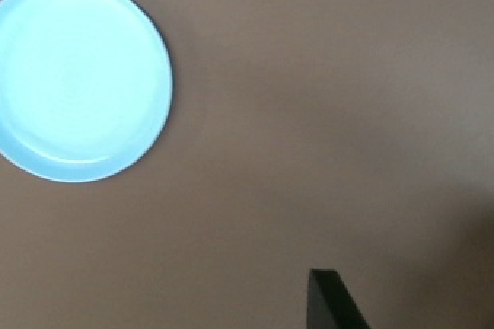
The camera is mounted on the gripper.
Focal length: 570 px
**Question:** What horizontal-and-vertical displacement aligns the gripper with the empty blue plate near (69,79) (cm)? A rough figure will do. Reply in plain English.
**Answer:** That's 9 centimeters left and 4 centimeters up.

